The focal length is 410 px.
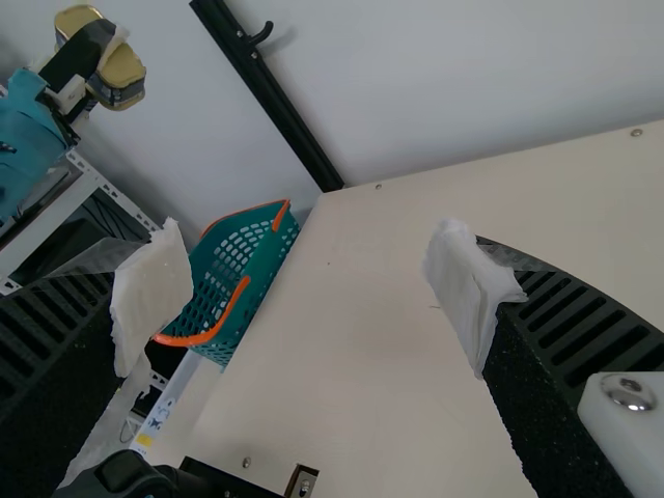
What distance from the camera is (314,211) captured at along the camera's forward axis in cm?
93.7

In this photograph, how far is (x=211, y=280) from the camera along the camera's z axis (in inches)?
40.73

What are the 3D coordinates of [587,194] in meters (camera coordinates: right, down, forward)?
(0.352, -0.074, 0.558)

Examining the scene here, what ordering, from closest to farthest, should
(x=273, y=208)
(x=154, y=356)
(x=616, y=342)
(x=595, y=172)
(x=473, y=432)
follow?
(x=616, y=342) → (x=473, y=432) → (x=595, y=172) → (x=273, y=208) → (x=154, y=356)

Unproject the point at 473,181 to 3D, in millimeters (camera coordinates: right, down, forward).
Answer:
(245, -117, 709)

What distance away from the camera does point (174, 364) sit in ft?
4.480

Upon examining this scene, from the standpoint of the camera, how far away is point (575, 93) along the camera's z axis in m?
0.640

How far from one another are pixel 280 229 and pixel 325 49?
37.0 cm

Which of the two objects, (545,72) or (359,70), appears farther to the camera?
(359,70)

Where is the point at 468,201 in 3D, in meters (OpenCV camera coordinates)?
(0.226, -0.078, 0.679)

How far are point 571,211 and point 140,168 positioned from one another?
1222mm

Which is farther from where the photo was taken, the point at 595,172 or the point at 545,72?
the point at 545,72

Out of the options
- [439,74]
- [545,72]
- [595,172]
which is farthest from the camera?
[439,74]

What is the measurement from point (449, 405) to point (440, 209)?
0.348 metres

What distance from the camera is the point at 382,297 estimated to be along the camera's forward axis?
2.109 ft

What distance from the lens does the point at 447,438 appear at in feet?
1.465

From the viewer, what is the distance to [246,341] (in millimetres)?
756

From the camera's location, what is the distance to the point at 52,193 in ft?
3.720

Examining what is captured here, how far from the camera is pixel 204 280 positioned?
102.6cm

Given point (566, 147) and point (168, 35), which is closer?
point (566, 147)

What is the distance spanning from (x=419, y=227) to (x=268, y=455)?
0.427 m

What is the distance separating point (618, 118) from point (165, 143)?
106.2 centimetres

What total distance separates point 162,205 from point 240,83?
2.338 feet
